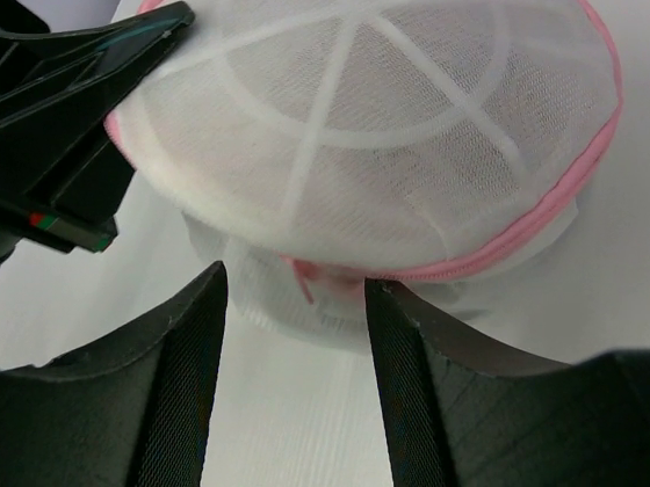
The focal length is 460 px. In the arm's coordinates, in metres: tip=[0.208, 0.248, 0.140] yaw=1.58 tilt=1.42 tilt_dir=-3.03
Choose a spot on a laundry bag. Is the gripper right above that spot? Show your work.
Laundry bag: at (397, 104)
Spot straight below the gripper: (294, 273)
Offset right in the image ~ 0.050 m
Offset up in the image ~ 0.030 m
Image right, in the arm's axes = (cos(yaw), sin(yaw)) = (cos(1.58), sin(1.58)) = (-0.009, 1.000)
Image up, in the arm's axes = (-sin(yaw), cos(yaw)) = (-1.000, -0.009)
Move = offset right * image right + offset up * image up = 0.050 * (-0.009, 1.000) + 0.030 * (-1.000, -0.009) = (-0.030, 0.050) m
Goal = tip + move = (0.208, 0.248) + (-0.030, 0.050) = (0.178, 0.298) m
Length of the move = sqrt((-0.030)**2 + 0.050**2) = 0.058 m
Lined up (within 0.02 m)? 0.058 >= 0.02, so no
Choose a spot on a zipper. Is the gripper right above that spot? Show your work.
Zipper: at (477, 261)
Spot straight below the gripper: (294, 273)
Offset right in the image ~ 0.056 m
Offset up in the image ~ -0.009 m (as if seen from straight overhead; perspective puts the point's pixel above the landing spot)
Image right, in the arm's axes = (cos(yaw), sin(yaw)) = (cos(1.58), sin(1.58)) = (-0.009, 1.000)
Image up, in the arm's axes = (-sin(yaw), cos(yaw)) = (-1.000, -0.009)
Move = offset right * image right + offset up * image up = 0.056 * (-0.009, 1.000) + (-0.009) * (-1.000, -0.009) = (0.008, 0.056) m
Goal = tip + move = (0.208, 0.248) + (0.008, 0.056) = (0.216, 0.304) m
Length of the move = sqrt(0.008**2 + 0.056**2) = 0.057 m
Lined up (within 0.02 m)? 0.057 >= 0.02, so no
